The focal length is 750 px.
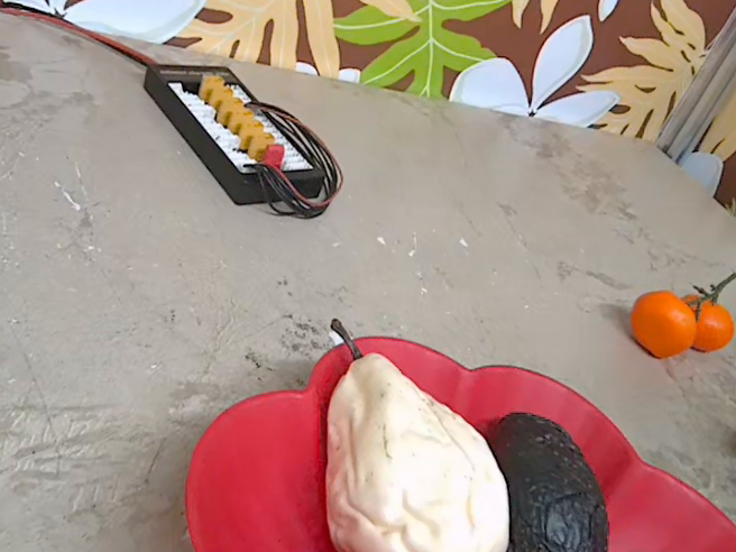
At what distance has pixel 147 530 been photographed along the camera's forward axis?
0.950ft

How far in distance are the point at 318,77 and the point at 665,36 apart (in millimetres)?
436

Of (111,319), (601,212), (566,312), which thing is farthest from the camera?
(601,212)

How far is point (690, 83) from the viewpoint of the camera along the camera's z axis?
3.022 ft

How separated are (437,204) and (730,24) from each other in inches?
20.93

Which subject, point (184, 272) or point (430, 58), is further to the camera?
point (430, 58)

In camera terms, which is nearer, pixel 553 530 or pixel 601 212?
pixel 553 530

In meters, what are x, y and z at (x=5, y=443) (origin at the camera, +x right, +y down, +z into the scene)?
(-0.140, 0.060, 0.294)

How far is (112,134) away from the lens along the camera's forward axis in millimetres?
484

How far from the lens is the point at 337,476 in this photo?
286mm

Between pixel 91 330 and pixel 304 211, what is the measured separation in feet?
0.569

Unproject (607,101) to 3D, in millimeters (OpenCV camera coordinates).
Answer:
(284, -194, 889)

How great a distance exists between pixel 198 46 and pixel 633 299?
1.371 ft

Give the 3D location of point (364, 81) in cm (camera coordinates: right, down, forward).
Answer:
(-0.4, -18.2, 75.0)

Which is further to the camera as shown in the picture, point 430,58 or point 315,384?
point 430,58

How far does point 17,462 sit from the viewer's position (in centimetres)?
29.1

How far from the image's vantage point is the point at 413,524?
26.7 cm

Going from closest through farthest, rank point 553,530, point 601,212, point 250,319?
point 553,530 → point 250,319 → point 601,212

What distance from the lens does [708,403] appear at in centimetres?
50.7

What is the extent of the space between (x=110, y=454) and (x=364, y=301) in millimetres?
183

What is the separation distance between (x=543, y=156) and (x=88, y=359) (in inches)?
20.30

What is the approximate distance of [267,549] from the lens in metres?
0.276

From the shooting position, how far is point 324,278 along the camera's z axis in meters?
0.451
